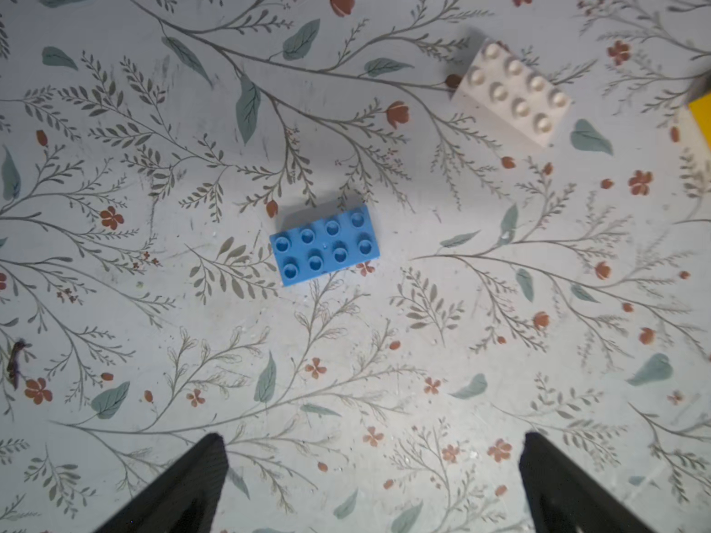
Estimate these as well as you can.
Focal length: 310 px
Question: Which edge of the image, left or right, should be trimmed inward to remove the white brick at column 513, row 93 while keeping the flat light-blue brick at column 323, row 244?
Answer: Right.

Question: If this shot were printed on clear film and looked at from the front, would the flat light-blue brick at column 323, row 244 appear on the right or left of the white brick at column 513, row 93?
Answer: Left.

